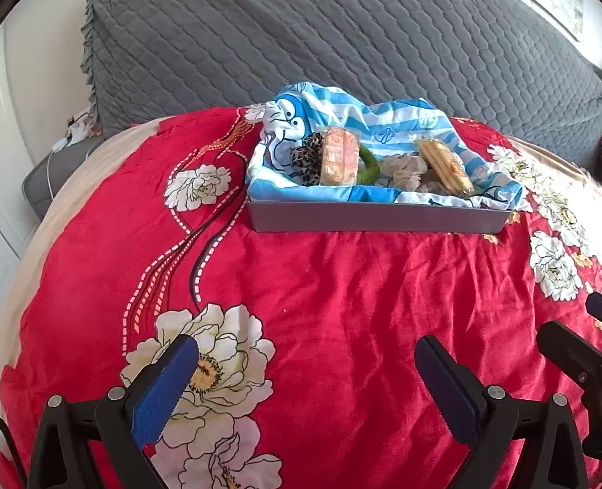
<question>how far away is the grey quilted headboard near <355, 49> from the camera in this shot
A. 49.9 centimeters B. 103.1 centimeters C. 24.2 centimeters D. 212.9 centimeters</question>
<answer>A</answer>
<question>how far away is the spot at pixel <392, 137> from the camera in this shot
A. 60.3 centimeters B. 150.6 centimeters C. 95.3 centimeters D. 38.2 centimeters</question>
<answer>D</answer>
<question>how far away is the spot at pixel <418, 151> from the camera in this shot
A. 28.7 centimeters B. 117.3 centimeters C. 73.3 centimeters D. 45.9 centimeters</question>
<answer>A</answer>
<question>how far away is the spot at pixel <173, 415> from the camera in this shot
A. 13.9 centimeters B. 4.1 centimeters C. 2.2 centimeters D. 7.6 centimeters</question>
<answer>A</answer>
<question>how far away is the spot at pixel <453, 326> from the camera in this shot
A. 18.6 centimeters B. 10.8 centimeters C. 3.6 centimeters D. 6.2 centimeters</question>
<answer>A</answer>
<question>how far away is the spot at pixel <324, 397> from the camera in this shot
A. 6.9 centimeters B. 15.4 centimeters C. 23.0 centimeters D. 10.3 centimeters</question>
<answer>B</answer>
